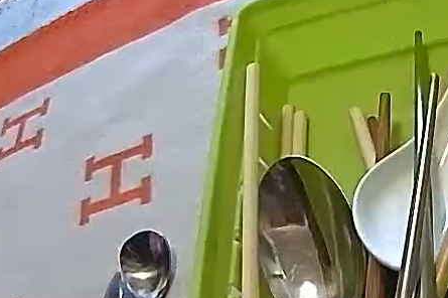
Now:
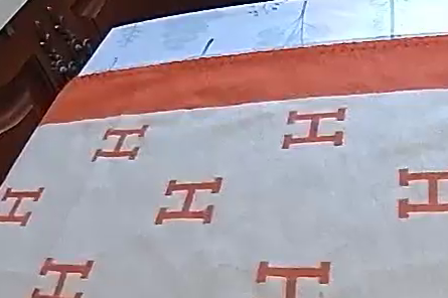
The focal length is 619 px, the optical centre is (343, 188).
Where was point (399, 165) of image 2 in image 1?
[86, 155]
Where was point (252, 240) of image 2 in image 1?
out of view
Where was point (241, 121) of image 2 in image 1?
out of view
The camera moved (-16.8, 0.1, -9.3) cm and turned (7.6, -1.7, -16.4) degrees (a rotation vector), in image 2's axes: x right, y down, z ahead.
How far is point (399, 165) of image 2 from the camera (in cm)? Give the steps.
In image 1: (86, 155)
Lens distortion: too large to triangulate
Estimated depth: about 42.4 cm
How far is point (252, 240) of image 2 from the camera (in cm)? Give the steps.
In image 1: out of view, so can't triangulate
Estimated depth: about 40.3 cm
